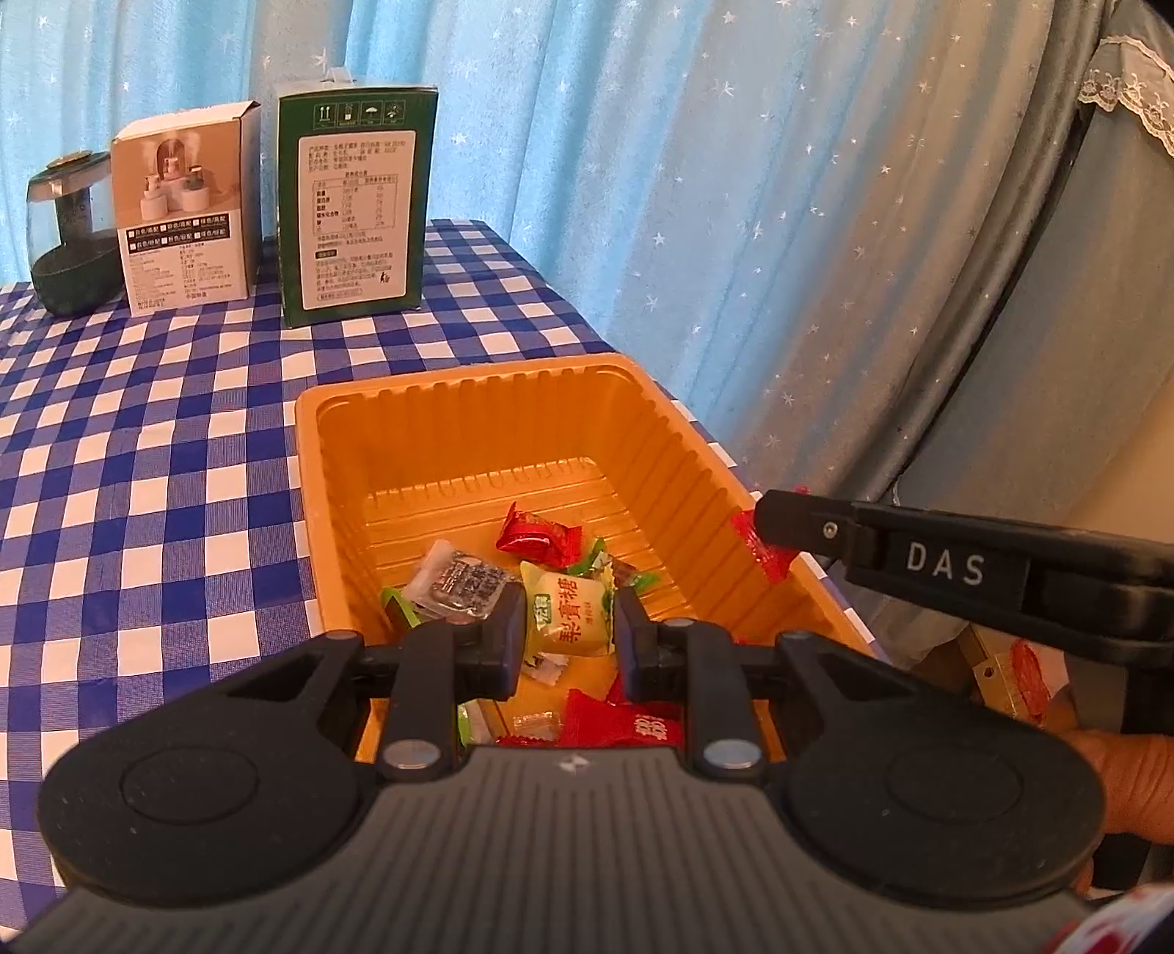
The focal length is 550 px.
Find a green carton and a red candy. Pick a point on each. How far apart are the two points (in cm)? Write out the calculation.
Green carton: pixel (353, 213), depth ~ 38.9 cm
Red candy: pixel (536, 536), depth ~ 29.8 cm
Gap across the image ~ 29.1 cm
Depth gap = 38.9 - 29.8 = 9.1 cm
Total distance = sqrt(gap across the image**2 + depth gap**2) = sqrt(29.1**2 + 9.1**2) = 30.5 cm
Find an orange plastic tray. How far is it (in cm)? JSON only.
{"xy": [470, 382], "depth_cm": 31.5}
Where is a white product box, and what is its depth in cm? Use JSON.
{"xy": [188, 221], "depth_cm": 37.8}
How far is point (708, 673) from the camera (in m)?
0.081
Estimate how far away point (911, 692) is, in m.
0.067
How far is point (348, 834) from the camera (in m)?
0.044
